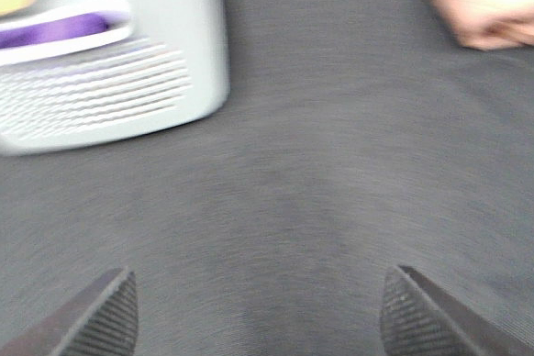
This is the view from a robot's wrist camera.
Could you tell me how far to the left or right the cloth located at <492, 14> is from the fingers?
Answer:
Right 23.2 centimetres
